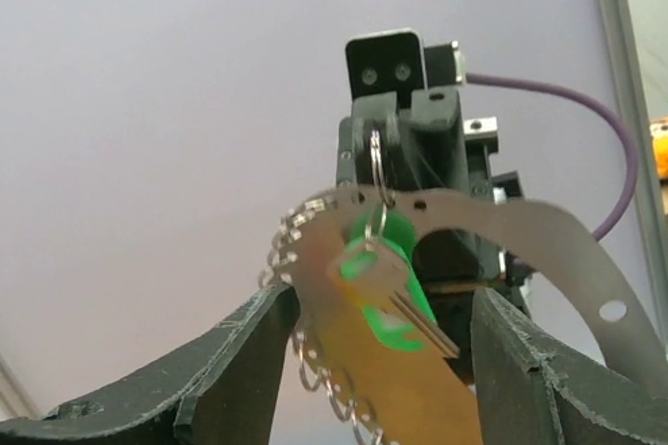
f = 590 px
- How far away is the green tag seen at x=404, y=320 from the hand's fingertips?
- around 2 cm
